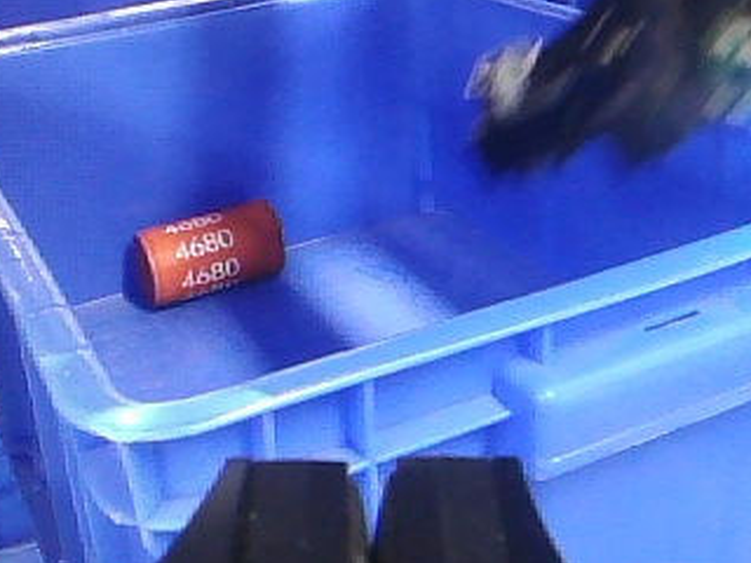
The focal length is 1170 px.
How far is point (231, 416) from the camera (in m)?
0.277
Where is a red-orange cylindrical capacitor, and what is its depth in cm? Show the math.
Location: (219, 249)
Edge pixels: (139, 271), (280, 234)
Apparent size = √((280 − 139)² + (271 − 234)²) = 146 px
True size ≈ 8.3 cm
Distance = focal length × true size ÷ apparent size = 1170 × 8.3 ÷ 146 = 66.5 cm
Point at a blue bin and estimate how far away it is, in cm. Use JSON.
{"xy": [714, 338], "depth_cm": 32.7}
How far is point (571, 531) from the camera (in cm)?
33.8
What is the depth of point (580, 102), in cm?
42.9
